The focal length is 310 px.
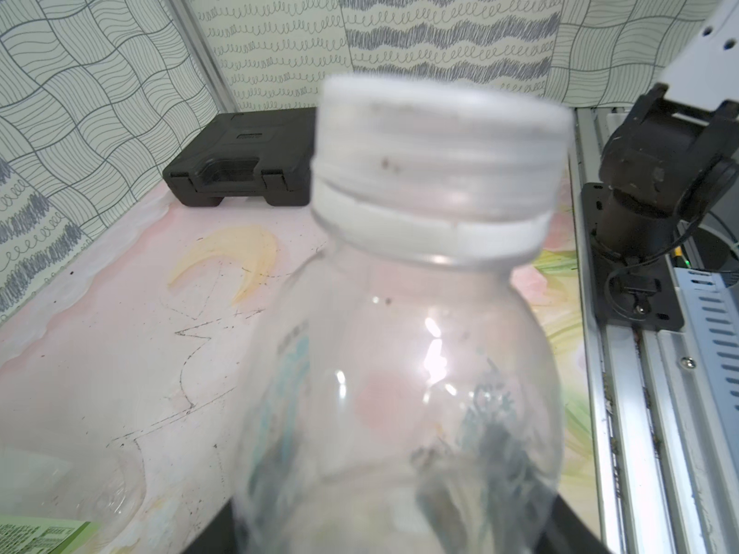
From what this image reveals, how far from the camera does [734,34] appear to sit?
0.604 feet

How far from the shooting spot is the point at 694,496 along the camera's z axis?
20.9 cm

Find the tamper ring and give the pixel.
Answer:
(435,230)

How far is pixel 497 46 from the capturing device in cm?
49.4

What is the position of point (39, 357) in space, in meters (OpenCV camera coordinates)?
(-0.398, 0.091, 0.412)

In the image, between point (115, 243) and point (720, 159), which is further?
point (115, 243)

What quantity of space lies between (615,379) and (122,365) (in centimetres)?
51.5

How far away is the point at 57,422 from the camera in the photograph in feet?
1.157

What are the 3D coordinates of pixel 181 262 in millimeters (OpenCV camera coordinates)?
(-268, -20, 470)

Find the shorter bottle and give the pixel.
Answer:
(401, 383)

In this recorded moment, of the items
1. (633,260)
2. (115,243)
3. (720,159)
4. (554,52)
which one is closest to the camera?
(720,159)

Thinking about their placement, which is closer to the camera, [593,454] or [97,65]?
[593,454]

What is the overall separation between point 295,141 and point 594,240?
42.9 cm

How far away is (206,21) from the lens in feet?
2.110

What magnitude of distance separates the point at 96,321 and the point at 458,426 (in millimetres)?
519

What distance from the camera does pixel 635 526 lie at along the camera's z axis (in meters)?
0.209

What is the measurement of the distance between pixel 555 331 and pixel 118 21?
2.658 feet

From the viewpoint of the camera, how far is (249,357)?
0.350m

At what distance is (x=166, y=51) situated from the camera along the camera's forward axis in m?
0.632
